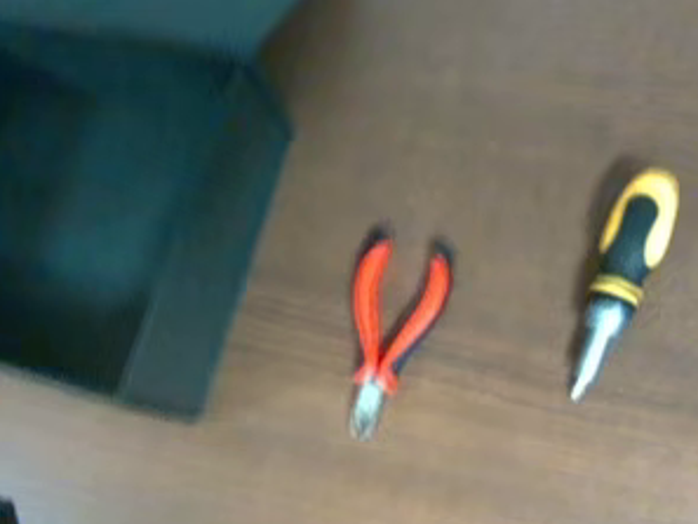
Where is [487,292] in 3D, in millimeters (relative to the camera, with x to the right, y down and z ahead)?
(76, 17, 412)

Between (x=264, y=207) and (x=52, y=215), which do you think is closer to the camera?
(x=264, y=207)

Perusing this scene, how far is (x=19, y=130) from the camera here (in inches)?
20.01

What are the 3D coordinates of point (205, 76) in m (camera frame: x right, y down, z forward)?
(-0.078, -0.102, 0.425)

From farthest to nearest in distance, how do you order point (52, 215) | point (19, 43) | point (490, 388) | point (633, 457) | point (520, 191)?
point (52, 215) > point (19, 43) > point (520, 191) > point (490, 388) > point (633, 457)

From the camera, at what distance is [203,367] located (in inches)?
16.51

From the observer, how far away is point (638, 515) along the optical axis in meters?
0.364

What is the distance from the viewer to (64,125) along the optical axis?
502mm

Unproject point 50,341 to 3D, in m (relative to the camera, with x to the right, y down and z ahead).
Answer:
(-0.175, 0.047, 0.459)

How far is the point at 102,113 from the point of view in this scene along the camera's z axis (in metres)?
0.497

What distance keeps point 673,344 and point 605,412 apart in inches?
1.97

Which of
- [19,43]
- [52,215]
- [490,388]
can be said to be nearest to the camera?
[490,388]

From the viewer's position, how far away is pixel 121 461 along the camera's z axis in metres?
0.430

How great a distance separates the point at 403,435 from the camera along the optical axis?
40.0cm

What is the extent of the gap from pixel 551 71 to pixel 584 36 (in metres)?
0.030

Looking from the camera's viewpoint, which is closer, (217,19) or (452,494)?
(452,494)

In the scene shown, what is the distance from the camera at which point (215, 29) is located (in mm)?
405

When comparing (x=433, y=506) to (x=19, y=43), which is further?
(x=19, y=43)

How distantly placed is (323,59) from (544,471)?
27.6cm

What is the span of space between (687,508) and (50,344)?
1.183 ft

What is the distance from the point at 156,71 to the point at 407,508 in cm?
27.6

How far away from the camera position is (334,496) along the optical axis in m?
0.399

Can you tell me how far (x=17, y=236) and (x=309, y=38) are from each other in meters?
0.220
